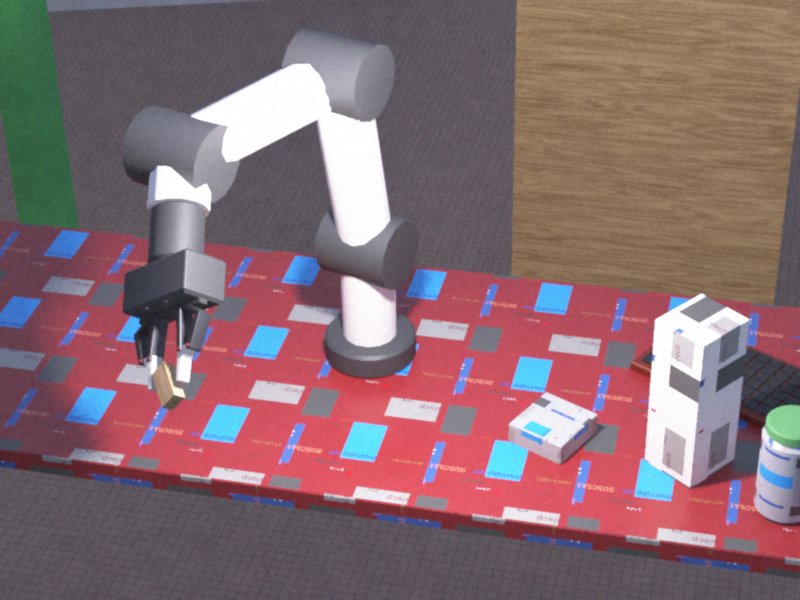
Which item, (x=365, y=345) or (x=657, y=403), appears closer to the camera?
(x=657, y=403)

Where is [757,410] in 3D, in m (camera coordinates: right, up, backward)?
(0.446, -0.138, -2.165)

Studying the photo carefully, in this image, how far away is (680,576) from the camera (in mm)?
3284

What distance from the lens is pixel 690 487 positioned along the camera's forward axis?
2.068m

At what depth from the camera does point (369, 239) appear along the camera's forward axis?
7.108 feet

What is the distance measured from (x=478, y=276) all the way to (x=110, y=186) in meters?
2.275

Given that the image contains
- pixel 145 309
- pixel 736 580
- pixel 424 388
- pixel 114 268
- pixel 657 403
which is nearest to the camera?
pixel 145 309

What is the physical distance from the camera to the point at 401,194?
4.484 m

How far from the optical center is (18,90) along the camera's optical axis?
3.780 m

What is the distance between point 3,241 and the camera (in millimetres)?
2565

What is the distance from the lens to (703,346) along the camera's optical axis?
6.405ft

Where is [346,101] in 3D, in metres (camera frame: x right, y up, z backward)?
(-0.061, 0.228, -1.990)

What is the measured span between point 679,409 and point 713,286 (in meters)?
1.768

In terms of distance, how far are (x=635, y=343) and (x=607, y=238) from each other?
4.745ft

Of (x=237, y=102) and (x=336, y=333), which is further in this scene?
(x=336, y=333)

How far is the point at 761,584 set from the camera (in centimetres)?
326.2

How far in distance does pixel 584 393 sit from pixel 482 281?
29.1 centimetres
